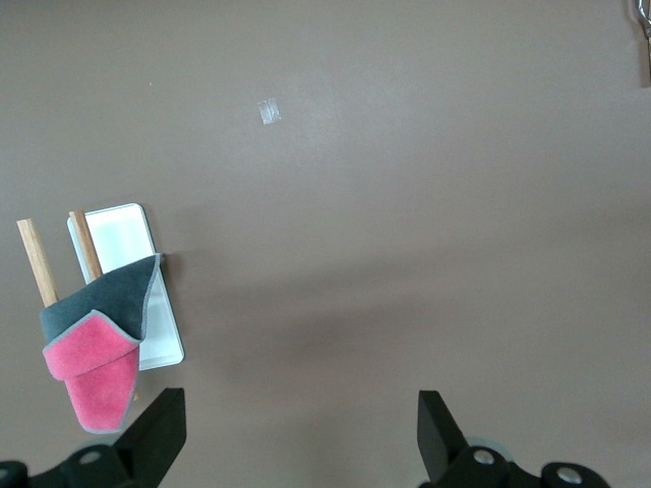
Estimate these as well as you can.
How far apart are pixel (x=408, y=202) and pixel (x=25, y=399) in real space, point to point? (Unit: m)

0.648

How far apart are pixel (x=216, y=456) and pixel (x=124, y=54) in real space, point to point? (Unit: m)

0.601

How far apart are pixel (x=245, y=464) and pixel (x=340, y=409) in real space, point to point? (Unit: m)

0.176

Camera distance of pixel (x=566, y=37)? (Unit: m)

0.517

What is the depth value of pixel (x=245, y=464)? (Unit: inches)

24.3

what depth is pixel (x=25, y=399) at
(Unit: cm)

59.9

